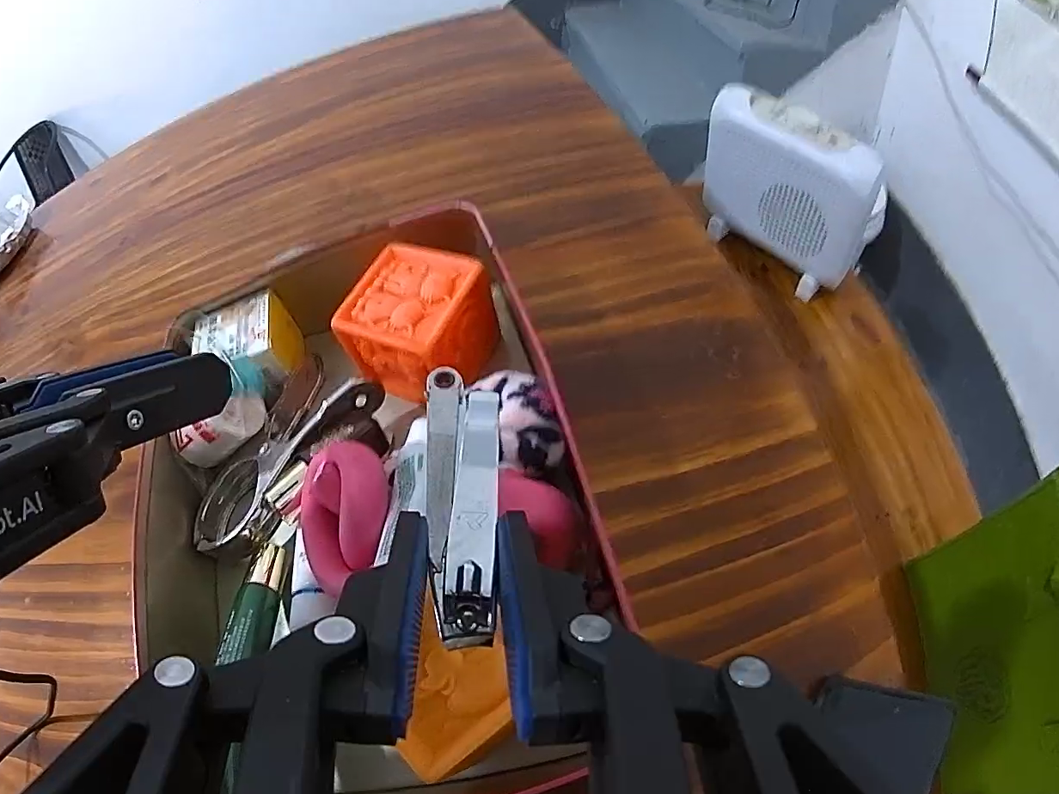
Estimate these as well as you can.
What's the orange cube located at (418, 313)'s width?
[A] 2.8 inches [B] 5.6 inches [C] 11.1 inches [D] 22.3 inches
A
